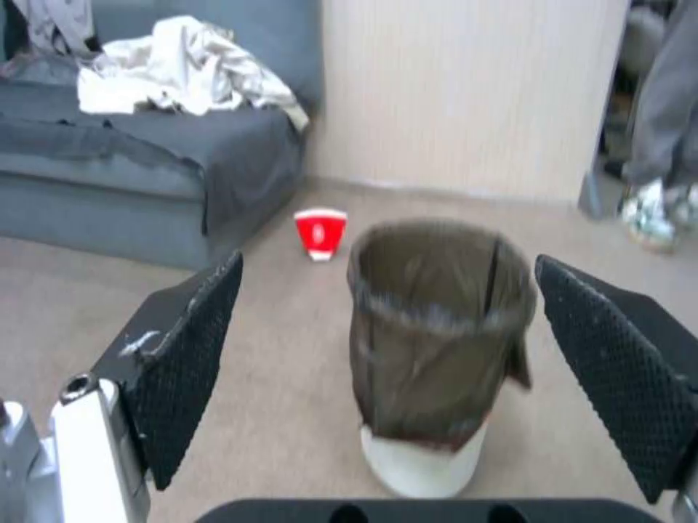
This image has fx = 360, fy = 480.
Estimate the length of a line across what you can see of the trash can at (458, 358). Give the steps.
True size: about 23.1 cm
Edges: (350, 358), (527, 358)
Apparent size = 527 - 350 = 177 px
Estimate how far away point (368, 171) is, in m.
1.532
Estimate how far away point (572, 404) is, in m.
0.645
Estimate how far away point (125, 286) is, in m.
0.890
